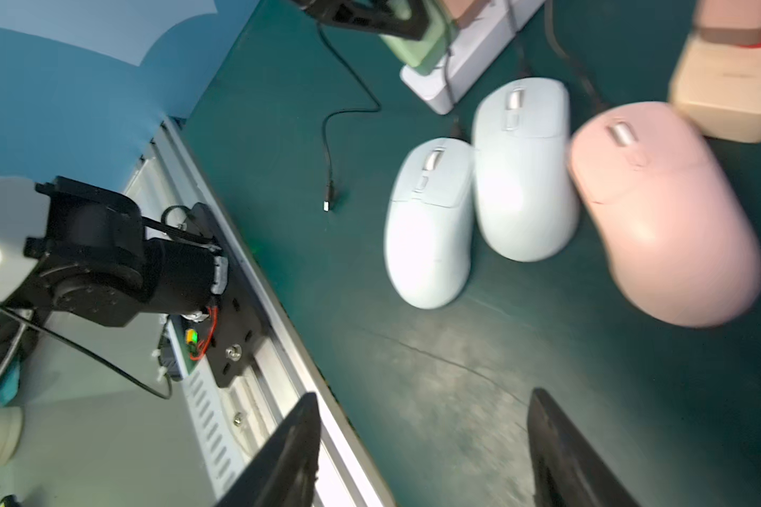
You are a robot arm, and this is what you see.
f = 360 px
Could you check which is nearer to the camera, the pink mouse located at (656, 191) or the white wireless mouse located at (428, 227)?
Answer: The pink mouse
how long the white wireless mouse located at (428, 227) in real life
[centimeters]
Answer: ~11.1 centimeters
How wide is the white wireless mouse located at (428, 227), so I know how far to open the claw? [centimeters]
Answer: ~5.7 centimeters
